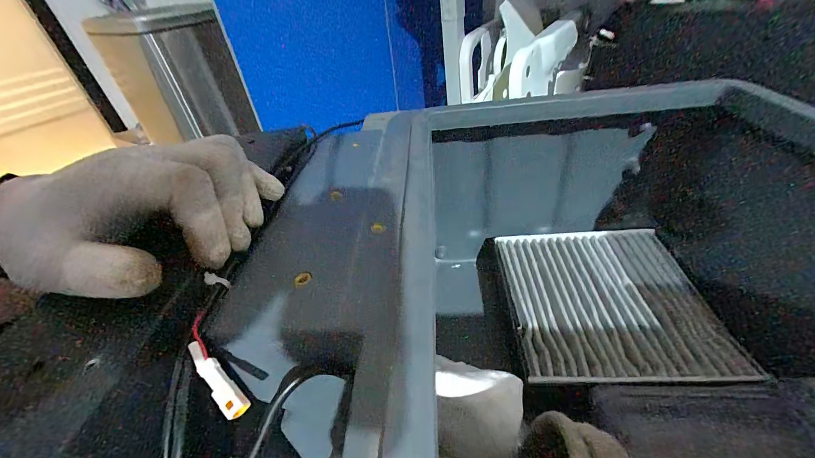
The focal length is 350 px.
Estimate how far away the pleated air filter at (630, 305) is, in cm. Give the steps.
Edge pixels: (525, 376), (768, 374)
Actual span ≈ 23.7 cm
Span in the image = sqrt((768 - 525)^2 + (376 - 374)^2) = 243 px
Depth = focal length * actual span / span in the image = 350 * 23.7 / 243 = 34.1 cm
